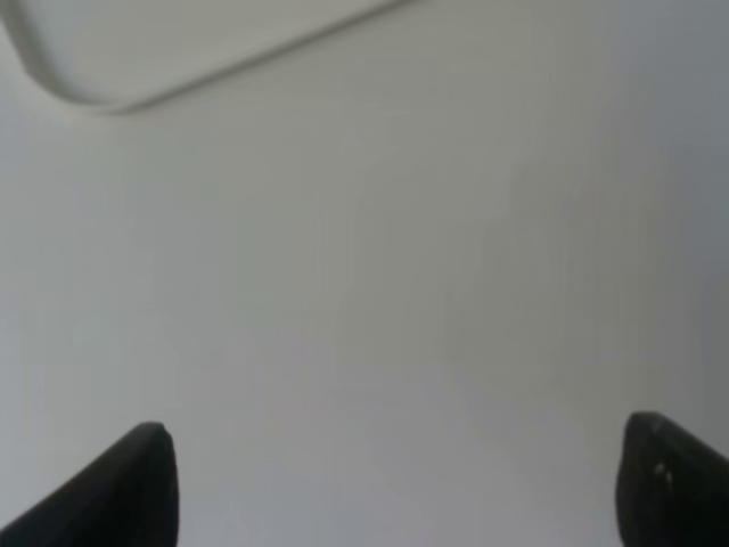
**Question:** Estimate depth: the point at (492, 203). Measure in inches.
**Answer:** I'd estimate 12.7 inches.

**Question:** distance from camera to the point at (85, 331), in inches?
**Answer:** Estimated at 11.3 inches.

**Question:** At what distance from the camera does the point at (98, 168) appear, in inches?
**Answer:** Estimated at 11.7 inches.

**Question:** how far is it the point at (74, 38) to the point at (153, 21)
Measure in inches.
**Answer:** roughly 1.3 inches

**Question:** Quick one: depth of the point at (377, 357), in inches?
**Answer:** About 11.9 inches from the camera.

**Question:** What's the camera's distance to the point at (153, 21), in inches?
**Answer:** 12.1 inches.

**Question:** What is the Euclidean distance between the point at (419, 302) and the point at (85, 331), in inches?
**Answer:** The distance is about 5.6 inches.

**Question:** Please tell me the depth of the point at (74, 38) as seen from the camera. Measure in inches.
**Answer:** It's about 11.9 inches away.

